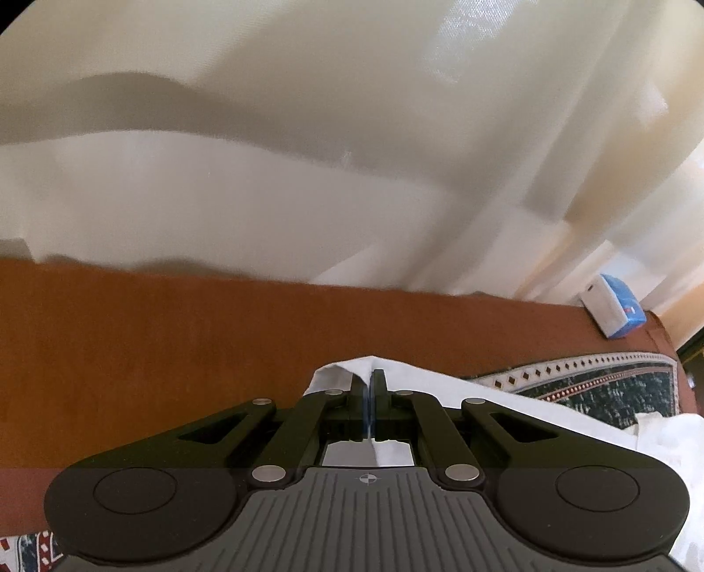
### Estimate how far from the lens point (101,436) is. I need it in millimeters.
134

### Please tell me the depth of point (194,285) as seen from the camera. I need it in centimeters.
23.0

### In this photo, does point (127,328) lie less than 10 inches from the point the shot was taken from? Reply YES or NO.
YES

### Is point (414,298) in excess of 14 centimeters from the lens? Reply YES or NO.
YES

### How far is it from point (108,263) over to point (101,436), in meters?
0.145

